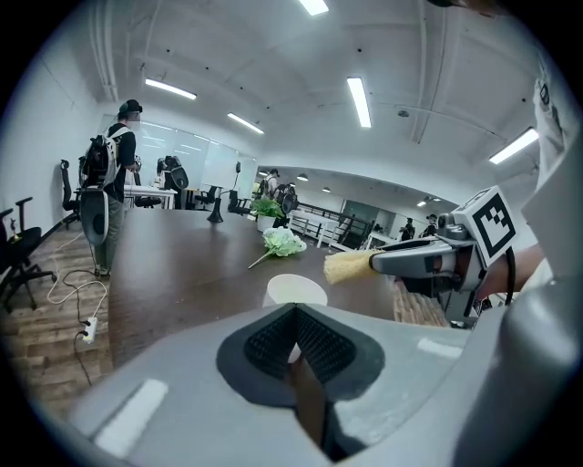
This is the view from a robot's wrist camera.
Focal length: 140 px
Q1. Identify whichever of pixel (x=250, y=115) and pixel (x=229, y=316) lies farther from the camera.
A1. pixel (x=250, y=115)

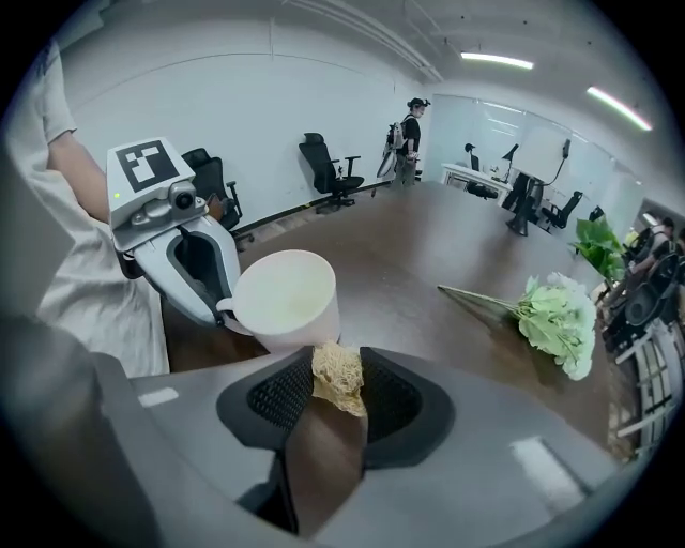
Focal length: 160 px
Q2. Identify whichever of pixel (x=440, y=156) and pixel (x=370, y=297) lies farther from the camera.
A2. pixel (x=440, y=156)

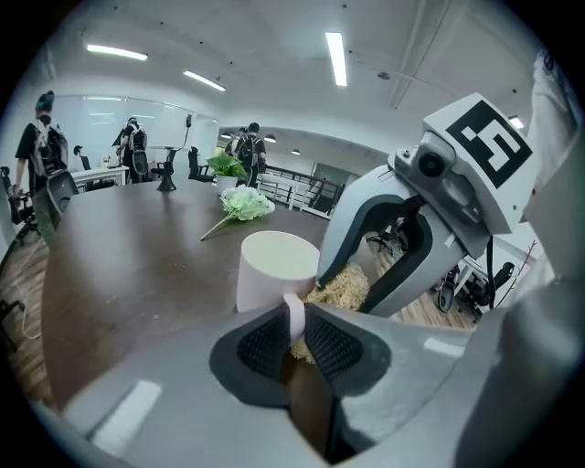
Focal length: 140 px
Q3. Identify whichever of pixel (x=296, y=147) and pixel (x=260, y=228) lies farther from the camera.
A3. pixel (x=296, y=147)

